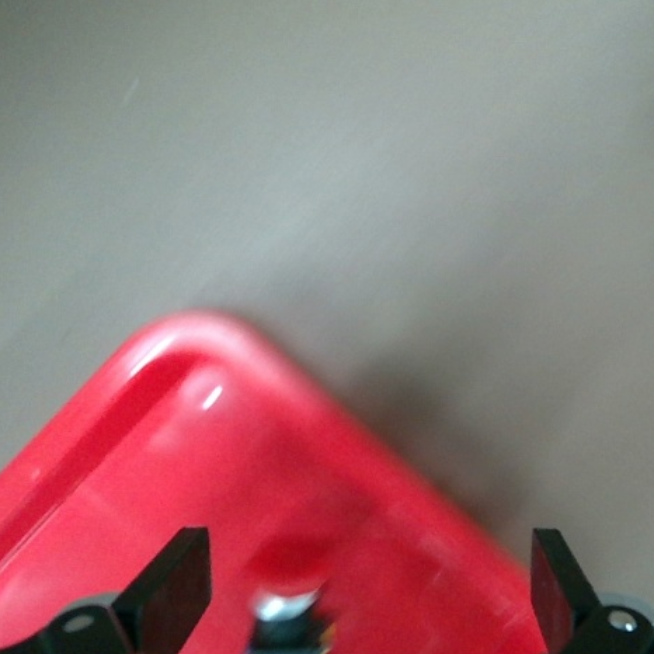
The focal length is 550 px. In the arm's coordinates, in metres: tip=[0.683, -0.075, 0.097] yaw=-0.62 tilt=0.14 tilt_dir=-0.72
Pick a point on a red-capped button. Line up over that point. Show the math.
Red-capped button: pixel (288, 588)
Spot straight below the gripper: (359, 458)
Error right in the picture ≈ -0.033 m
Error up in the picture ≈ -0.058 m
Picture right, in the arm's axes = (cos(yaw), sin(yaw)) = (cos(-0.62), sin(-0.62)) = (0.814, -0.581)
Picture up, in the arm's axes = (-sin(yaw), cos(yaw)) = (0.581, 0.814)
Move = error right * picture right + error up * picture up = -0.033 * (0.814, -0.581) + (-0.058) * (0.581, 0.814) = (-0.061, -0.028) m
New position = tip + move = (0.683, -0.075) + (-0.061, -0.028) = (0.622, -0.103) m
Distance to move = sqrt((-0.061)^2 + (-0.028)^2) = 0.067 m
Lined up before the move (within 0.02 m)? 0.067 >= 0.02, so no
